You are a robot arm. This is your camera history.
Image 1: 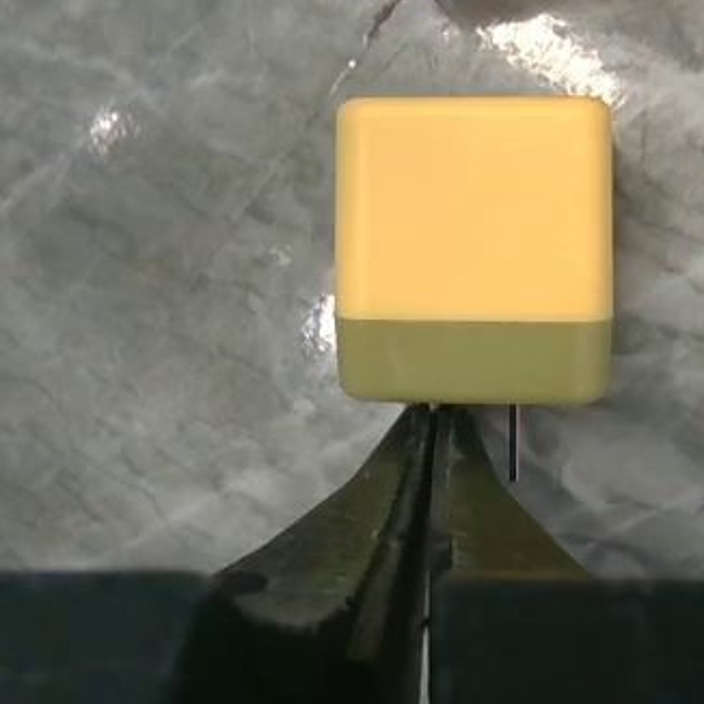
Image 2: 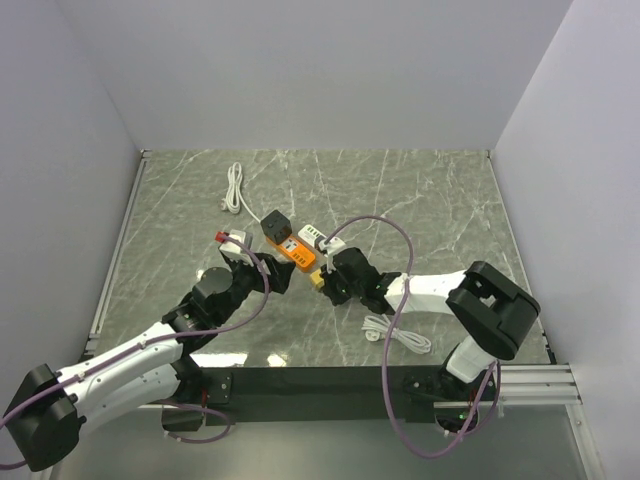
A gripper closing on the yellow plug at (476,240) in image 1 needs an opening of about 4 centimeters.
